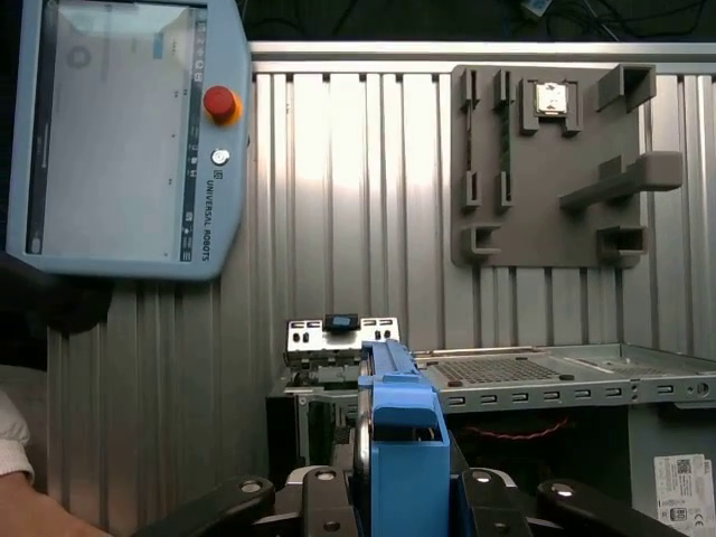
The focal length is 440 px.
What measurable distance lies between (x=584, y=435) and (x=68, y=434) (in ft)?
1.659

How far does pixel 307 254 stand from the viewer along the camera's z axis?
1.546 feet

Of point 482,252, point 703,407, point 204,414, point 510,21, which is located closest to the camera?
point 703,407

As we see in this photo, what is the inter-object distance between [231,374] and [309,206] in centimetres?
19.5

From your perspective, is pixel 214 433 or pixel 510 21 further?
pixel 510 21

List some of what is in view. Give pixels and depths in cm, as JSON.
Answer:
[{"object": "disk", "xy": [404, 449], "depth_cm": 11.2}]

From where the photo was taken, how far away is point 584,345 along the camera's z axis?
472 mm

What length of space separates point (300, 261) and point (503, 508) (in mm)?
392

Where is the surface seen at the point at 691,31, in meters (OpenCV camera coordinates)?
(1.016, -0.736, 1.334)

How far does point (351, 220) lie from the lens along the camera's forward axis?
0.474 m

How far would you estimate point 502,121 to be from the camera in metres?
0.469

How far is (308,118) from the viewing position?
477 mm

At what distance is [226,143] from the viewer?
43.8 cm

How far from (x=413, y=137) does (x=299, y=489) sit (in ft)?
1.400

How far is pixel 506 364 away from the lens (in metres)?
0.381

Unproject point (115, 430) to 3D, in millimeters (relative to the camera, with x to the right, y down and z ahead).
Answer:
(-253, 163, 459)

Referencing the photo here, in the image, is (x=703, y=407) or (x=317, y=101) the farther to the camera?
(x=317, y=101)

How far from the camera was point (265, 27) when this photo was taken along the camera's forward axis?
131.2cm
